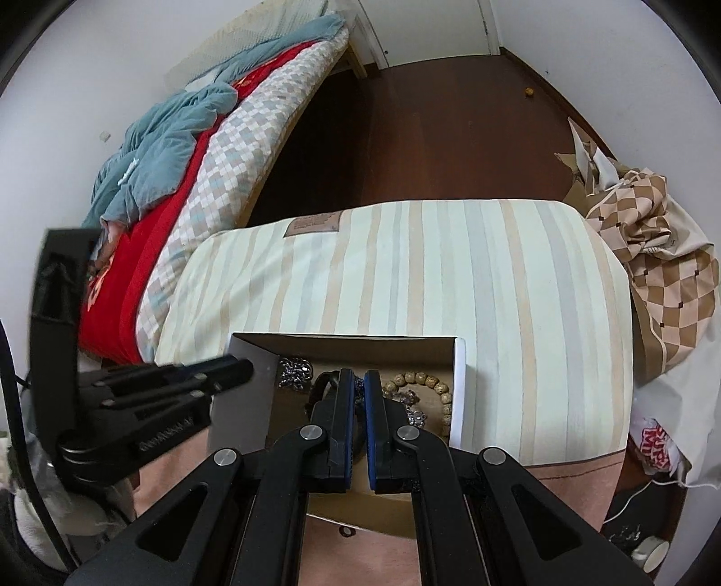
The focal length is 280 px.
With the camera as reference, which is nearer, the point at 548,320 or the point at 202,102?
the point at 548,320

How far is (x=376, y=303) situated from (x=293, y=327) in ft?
0.297

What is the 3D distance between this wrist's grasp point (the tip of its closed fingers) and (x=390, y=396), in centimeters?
9.4

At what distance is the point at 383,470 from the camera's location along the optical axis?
0.066m

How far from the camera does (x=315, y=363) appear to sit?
25.2cm

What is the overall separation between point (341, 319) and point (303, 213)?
897 millimetres

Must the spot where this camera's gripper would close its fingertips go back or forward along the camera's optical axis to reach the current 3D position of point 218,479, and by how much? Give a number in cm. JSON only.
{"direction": "back", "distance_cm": 7.6}

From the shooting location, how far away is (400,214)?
287mm

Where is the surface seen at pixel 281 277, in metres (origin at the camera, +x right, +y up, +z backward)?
(-0.089, 0.033, -0.311)

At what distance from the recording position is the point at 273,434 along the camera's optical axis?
0.239 meters

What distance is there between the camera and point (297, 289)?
0.297m

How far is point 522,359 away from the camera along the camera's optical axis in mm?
190

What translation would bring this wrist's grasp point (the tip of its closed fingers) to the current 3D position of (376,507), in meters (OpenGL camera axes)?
(0.012, -0.109, -0.034)

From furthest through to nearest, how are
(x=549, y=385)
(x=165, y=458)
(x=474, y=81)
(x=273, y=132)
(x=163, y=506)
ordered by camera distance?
(x=474, y=81) > (x=273, y=132) > (x=165, y=458) > (x=549, y=385) > (x=163, y=506)

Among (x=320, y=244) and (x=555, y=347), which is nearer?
(x=555, y=347)

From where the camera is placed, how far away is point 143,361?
37.2 cm

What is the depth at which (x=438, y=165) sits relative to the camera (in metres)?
0.911

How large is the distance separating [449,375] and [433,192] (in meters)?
0.824

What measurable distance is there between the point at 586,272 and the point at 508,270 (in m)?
0.077

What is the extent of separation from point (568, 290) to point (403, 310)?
151 mm

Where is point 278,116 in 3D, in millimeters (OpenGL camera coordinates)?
(-218, 518, -607)

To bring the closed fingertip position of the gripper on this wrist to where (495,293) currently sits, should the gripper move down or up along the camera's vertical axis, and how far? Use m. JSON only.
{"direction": "up", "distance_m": 0.048}

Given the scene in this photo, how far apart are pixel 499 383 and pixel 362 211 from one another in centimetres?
23.2

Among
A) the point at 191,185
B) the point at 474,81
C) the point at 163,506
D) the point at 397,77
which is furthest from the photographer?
the point at 397,77

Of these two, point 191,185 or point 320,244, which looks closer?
point 320,244

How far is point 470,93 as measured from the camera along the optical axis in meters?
1.056

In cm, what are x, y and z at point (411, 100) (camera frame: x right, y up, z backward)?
(28.0, 109.7, -116.8)
